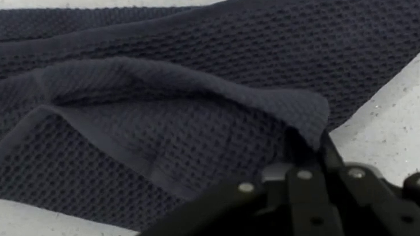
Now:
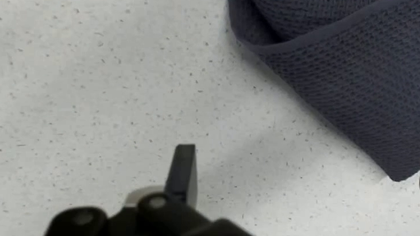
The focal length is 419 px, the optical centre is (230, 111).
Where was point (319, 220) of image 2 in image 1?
out of view
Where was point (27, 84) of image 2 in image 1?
out of view
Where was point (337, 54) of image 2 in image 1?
[67, 112]
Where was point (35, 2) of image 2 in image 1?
out of view
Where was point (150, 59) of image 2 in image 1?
out of view
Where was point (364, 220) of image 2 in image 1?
out of view
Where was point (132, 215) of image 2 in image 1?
on the gripper
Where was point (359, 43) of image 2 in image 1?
[97, 92]
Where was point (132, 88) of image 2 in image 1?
out of view
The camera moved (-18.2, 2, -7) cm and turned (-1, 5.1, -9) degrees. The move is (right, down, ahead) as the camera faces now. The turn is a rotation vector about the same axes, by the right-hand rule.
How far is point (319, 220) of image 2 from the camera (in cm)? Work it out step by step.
Match in image 1: out of view, so can't triangulate
Estimated depth: about 40.0 cm
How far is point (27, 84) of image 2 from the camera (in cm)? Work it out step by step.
Match in image 1: out of view, so can't triangulate
Estimated depth: about 30.8 cm
